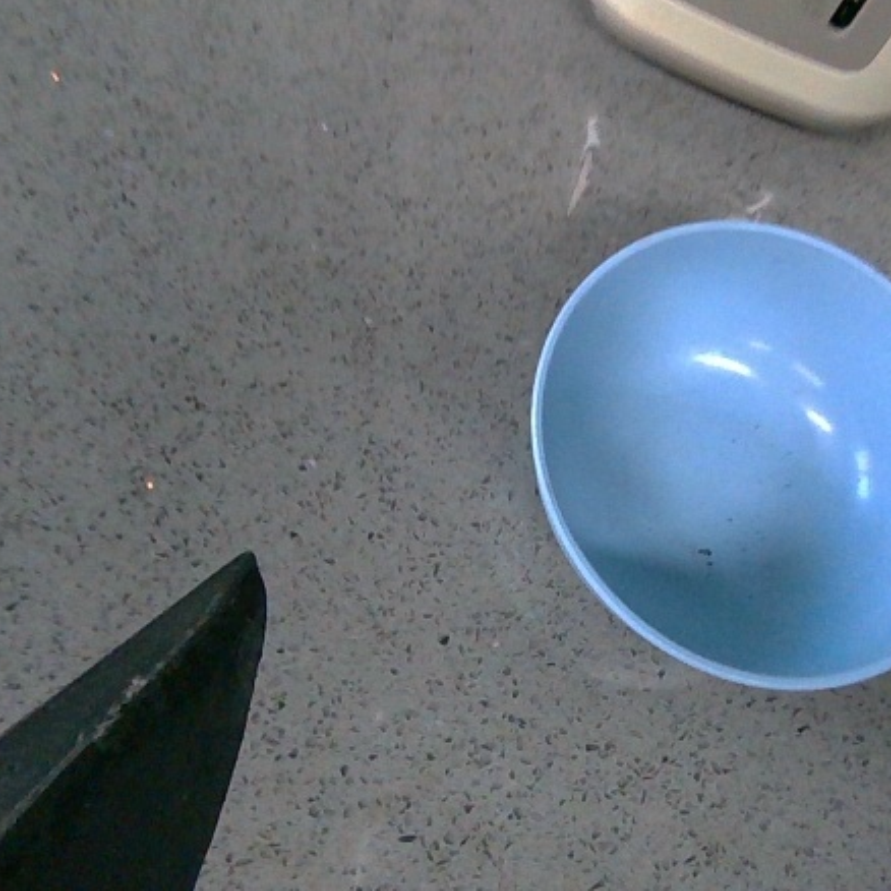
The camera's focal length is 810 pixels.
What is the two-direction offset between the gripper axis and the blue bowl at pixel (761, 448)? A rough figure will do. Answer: Right: 7cm, then down: 8cm.
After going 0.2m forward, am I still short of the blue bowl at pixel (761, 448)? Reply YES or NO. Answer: NO.
